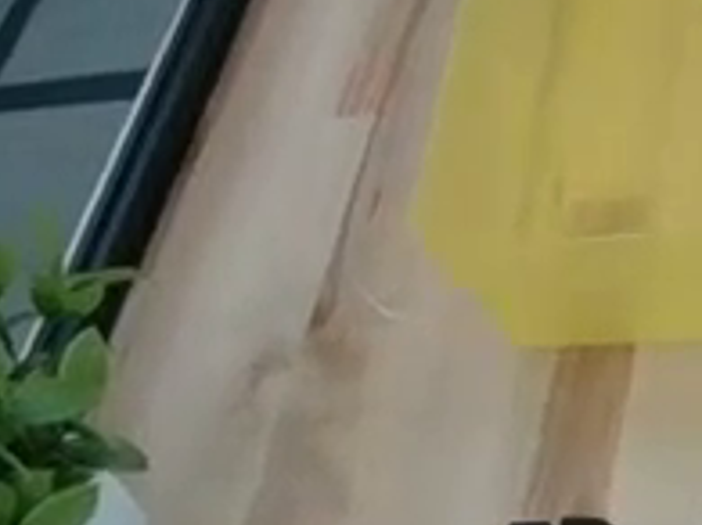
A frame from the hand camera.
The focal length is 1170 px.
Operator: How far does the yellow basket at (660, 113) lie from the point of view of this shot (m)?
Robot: 0.45 meters
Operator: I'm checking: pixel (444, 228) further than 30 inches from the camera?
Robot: no
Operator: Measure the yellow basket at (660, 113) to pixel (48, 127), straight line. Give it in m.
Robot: 1.69 meters
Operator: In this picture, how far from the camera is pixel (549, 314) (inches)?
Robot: 15 inches
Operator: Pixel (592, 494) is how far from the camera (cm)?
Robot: 36 centimeters
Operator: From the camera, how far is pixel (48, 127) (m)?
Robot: 2.01 meters
